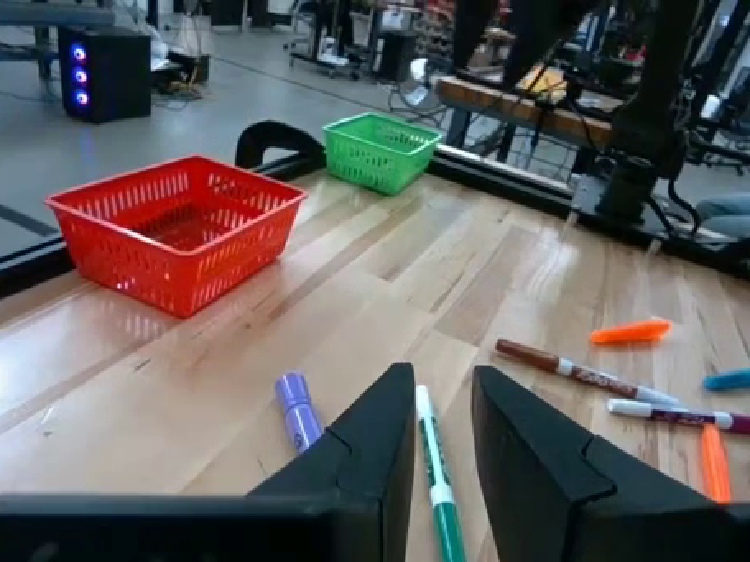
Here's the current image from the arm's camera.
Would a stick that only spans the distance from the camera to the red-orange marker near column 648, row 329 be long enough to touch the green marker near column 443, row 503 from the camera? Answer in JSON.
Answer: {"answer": "yes"}
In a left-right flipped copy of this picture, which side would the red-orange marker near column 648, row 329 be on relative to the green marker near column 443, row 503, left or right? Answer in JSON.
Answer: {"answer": "left"}
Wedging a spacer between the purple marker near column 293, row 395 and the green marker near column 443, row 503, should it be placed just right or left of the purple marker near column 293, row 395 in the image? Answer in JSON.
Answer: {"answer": "right"}
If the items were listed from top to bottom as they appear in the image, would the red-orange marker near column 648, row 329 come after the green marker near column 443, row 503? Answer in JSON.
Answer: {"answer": "no"}
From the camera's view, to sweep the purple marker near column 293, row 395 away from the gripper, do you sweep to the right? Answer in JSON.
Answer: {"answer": "no"}
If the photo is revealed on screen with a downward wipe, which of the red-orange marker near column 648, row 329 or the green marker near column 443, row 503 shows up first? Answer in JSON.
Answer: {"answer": "the red-orange marker"}
